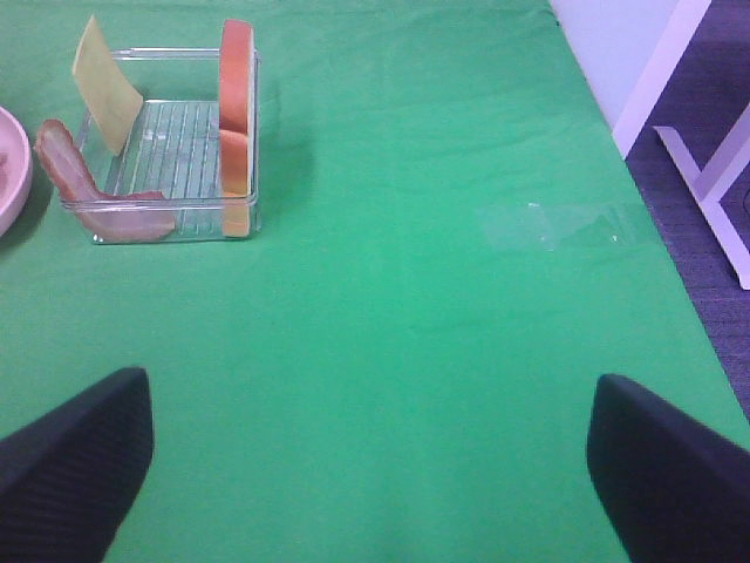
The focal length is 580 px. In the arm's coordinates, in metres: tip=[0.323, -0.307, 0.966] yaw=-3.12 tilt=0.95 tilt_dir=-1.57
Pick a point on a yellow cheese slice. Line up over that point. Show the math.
Yellow cheese slice: pixel (102, 81)
Going straight down, the gripper lands at: (356, 561)
Gap right in the picture: about -0.204 m
Gap up in the picture: about 0.339 m
Picture right, in the arm's axes = (cos(yaw), sin(yaw)) = (cos(-3.12), sin(-3.12)) = (-1.000, -0.022)
Picture up, in the arm's axes = (-sin(yaw), cos(yaw)) = (0.022, -1.000)
Move = gap right * picture right + gap up * picture up = -0.204 * (-1.000, -0.022) + 0.339 * (0.022, -1.000) = (0.211, -0.335) m
Goal = tip + move = (0.323, -0.307) + (0.211, -0.335) = (0.534, -0.642) m
Length of the move = sqrt(0.211^2 + (-0.335)^2) = 0.396 m
Lined up already (within 0.02 m)? 0.396 >= 0.02, so no
